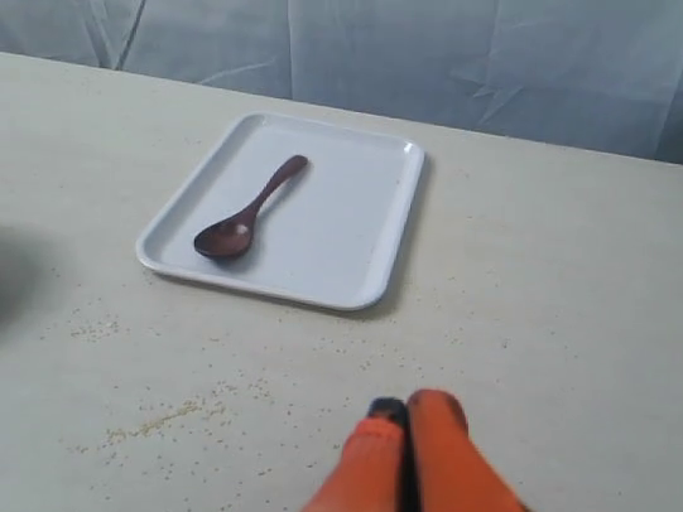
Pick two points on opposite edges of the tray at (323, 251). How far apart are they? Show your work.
True size ≈ 19.2 cm
Edges: (182, 187), (401, 231)
Size in the image = √((401 − 182)² + (231 − 187)²) = 223 px
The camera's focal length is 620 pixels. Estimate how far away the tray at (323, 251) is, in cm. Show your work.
Distance = focal length × true size ÷ size in the image = 620 × 19.2 ÷ 223 = 53.4 cm
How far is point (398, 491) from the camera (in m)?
0.089
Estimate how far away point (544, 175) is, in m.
0.635
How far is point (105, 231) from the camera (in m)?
0.499
